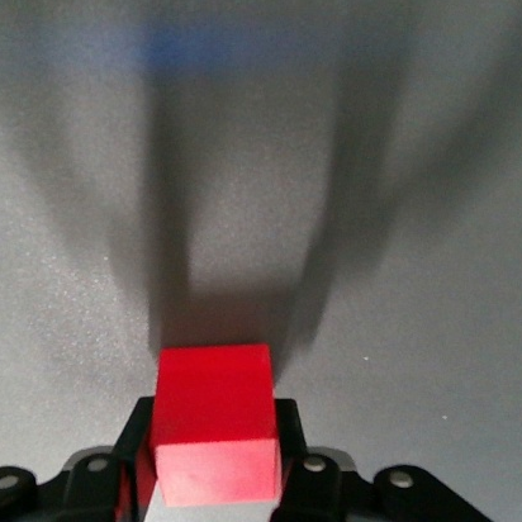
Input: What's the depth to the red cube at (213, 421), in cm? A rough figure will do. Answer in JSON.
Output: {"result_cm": 13}
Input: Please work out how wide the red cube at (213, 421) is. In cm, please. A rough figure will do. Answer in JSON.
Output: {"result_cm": 3}
